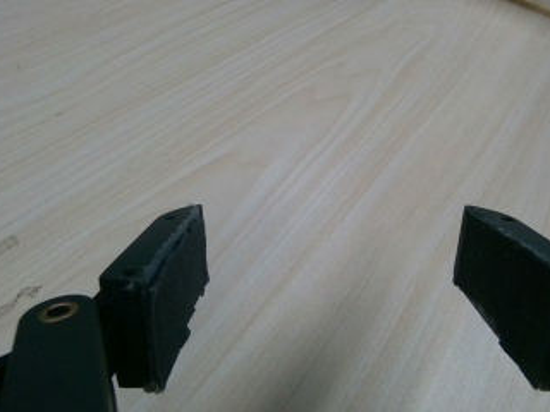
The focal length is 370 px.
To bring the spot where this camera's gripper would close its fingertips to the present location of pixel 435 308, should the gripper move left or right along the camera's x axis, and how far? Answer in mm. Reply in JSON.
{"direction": "right", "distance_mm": 51}

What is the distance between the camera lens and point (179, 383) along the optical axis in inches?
5.24

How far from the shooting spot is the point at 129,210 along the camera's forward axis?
0.17 meters

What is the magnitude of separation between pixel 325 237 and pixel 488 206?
0.296ft

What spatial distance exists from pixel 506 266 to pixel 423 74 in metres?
0.21

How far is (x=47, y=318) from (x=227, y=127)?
157 mm

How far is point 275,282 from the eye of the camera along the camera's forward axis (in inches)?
6.19

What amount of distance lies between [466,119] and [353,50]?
0.310ft

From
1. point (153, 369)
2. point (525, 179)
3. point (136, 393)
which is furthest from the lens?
point (525, 179)

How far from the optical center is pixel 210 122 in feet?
0.70

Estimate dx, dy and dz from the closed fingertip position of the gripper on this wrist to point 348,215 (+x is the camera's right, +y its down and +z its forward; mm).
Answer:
(19, -3, 67)

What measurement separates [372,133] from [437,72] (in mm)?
88

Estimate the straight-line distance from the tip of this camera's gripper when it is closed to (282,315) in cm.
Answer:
5.3

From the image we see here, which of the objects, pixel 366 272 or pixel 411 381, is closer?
pixel 411 381

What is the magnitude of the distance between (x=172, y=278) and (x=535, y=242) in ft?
0.25

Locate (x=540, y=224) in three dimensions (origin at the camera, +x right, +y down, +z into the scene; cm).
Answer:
(13.6, 0.9, 18.2)

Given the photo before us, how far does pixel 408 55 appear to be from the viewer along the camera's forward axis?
0.876 feet

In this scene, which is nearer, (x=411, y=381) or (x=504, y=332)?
(x=504, y=332)

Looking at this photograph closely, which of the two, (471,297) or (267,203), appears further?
(267,203)

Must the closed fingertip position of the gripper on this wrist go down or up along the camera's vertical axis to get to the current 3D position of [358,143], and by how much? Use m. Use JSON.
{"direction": "up", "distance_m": 0.043}

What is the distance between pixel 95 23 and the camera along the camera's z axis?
0.869 ft

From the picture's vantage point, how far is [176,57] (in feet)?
0.81

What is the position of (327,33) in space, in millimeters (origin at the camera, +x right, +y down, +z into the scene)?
(40, -130, 277)

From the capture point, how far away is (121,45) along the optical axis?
25.1cm

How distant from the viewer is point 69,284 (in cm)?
15.3

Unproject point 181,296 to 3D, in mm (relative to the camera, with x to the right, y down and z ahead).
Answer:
(-21, 20, 85)

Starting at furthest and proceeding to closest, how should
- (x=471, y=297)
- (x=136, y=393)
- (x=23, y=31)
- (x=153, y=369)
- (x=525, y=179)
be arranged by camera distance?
(x=23, y=31) → (x=525, y=179) → (x=136, y=393) → (x=471, y=297) → (x=153, y=369)
